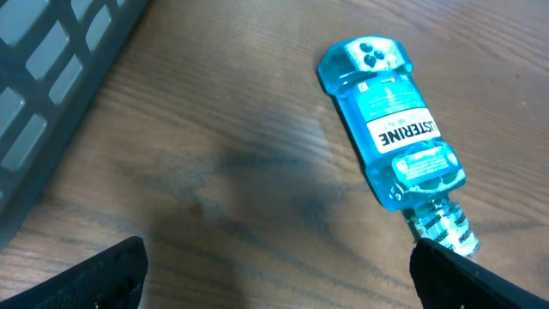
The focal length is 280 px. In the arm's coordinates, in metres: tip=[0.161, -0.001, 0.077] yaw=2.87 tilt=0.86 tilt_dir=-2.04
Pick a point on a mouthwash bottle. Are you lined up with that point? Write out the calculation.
Mouthwash bottle: at (390, 129)
Where the gripper would land if it went straight down: (242, 259)
Error right in the picture ~ 0.096 m
Error up in the picture ~ 0.087 m
Picture right, in the arm's axes = (cos(yaw), sin(yaw)) = (cos(2.87), sin(2.87)) = (-0.963, 0.268)
Picture up, in the arm's axes = (-sin(yaw), cos(yaw)) = (-0.268, -0.963)
Move = error right * picture right + error up * picture up = 0.096 * (-0.963, 0.268) + 0.087 * (-0.268, -0.963) = (-0.116, -0.058) m
New position = tip + move = (0.161, -0.001) + (-0.116, -0.058) = (0.045, -0.059) m
Distance to move = sqrt((-0.116)**2 + (-0.058)**2) = 0.130 m
Lined up (within 0.02 m)? 0.130 >= 0.02, so no
